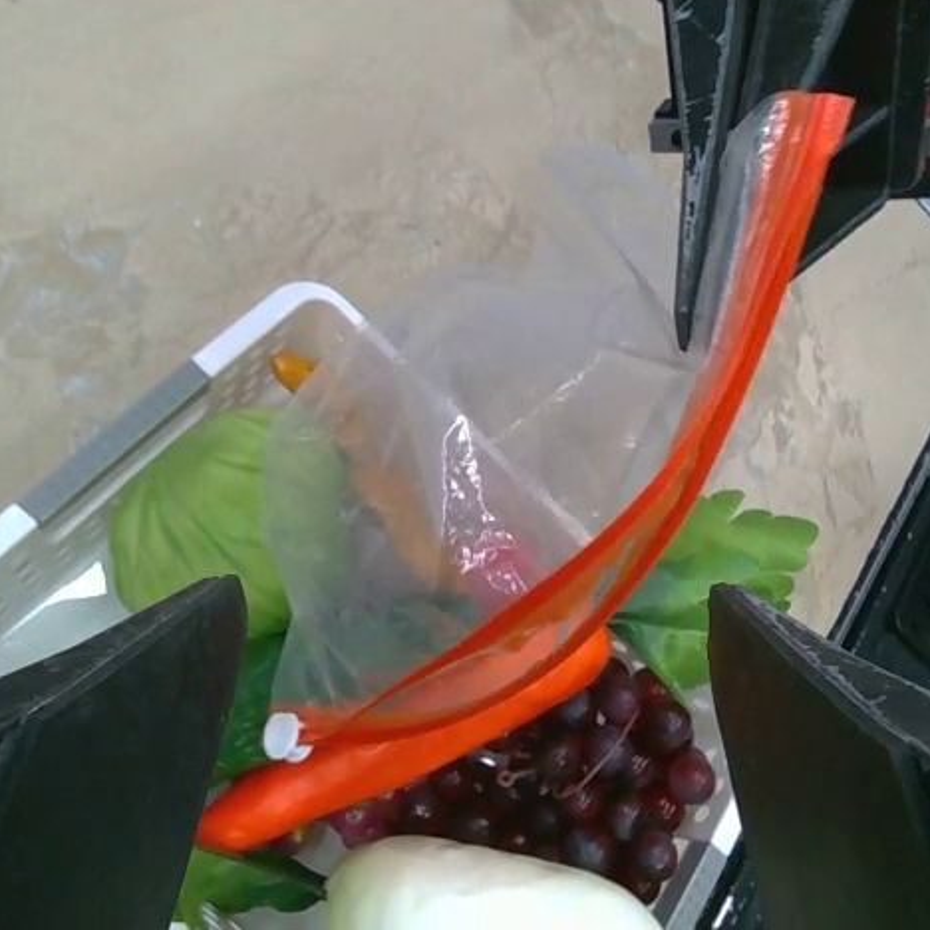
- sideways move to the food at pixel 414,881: 3 centimeters left.
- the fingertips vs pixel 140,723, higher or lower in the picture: Higher.
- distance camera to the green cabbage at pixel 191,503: 31 centimeters.
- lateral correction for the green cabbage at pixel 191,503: 11 centimeters left.
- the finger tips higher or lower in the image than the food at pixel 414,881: Higher.
